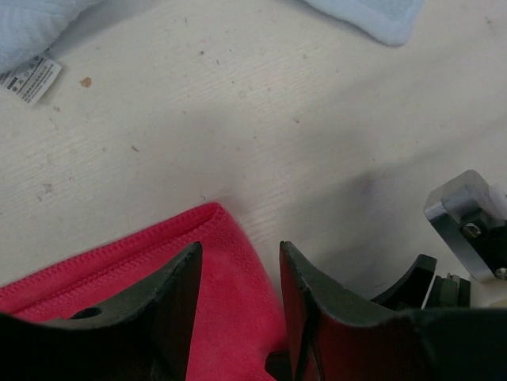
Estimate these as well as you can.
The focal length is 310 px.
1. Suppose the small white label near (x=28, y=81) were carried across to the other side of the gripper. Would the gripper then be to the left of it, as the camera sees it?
yes
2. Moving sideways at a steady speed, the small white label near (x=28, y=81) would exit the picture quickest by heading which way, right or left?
left
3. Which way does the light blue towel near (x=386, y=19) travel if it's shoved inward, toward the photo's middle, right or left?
left
